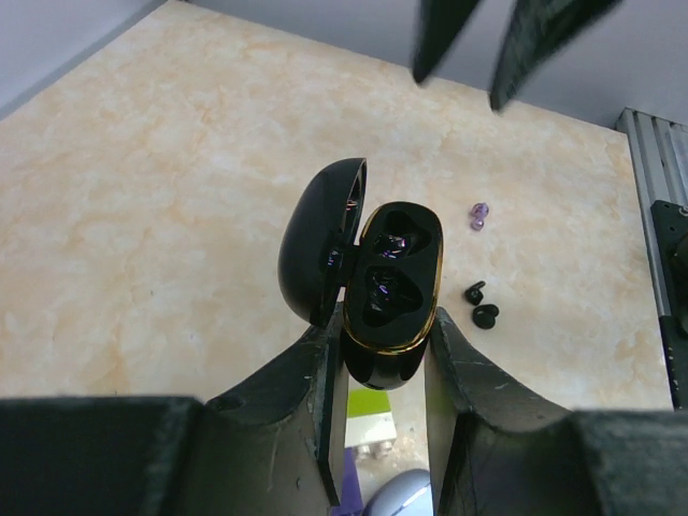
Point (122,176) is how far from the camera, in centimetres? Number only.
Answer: 47.8
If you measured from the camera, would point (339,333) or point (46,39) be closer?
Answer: point (339,333)
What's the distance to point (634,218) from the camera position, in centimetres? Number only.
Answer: 52.9
